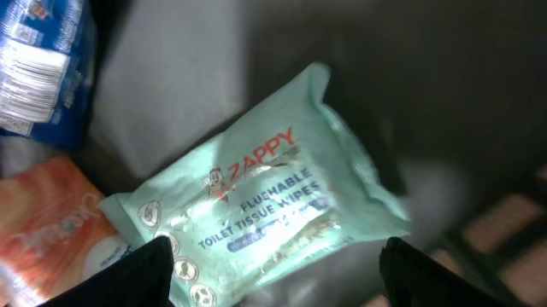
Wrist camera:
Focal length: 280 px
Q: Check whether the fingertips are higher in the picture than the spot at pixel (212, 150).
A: No.
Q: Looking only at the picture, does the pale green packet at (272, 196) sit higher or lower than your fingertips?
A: Higher.
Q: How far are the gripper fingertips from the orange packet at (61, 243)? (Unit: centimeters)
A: Approx. 9.8 centimeters.
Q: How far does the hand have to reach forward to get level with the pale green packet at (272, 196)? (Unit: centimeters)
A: Approx. 2.2 centimeters.
